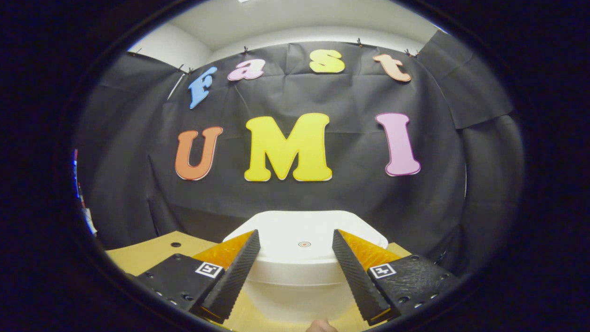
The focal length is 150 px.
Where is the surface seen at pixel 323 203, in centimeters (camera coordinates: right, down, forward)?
(10.5, 15.6, 53.0)

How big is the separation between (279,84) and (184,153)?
2.024 feet

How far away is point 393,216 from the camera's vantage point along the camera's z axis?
0.481m

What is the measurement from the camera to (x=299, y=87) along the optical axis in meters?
0.620

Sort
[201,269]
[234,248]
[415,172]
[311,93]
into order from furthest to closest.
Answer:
[311,93] > [415,172] > [234,248] > [201,269]

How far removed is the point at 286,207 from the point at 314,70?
0.747 meters

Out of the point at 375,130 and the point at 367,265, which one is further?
the point at 375,130

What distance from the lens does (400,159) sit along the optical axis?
475mm

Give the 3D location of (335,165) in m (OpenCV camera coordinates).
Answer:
(0.149, -0.004, 0.540)

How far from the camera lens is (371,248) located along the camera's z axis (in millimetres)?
97

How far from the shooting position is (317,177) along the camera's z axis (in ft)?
1.790

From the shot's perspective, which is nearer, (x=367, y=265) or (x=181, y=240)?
(x=367, y=265)

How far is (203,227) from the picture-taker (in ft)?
1.850

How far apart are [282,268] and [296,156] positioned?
0.478m

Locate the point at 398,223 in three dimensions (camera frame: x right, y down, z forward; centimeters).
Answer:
(43.4, 27.0, 47.7)

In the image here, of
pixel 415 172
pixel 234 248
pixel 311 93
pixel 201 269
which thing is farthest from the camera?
pixel 311 93

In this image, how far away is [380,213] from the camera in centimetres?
48.6

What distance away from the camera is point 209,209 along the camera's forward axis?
56.7 cm

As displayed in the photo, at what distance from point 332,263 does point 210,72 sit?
1174mm

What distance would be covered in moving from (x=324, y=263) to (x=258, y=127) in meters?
0.597

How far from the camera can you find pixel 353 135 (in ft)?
1.789

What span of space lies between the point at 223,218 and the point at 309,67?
929 millimetres

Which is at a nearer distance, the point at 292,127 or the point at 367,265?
the point at 367,265
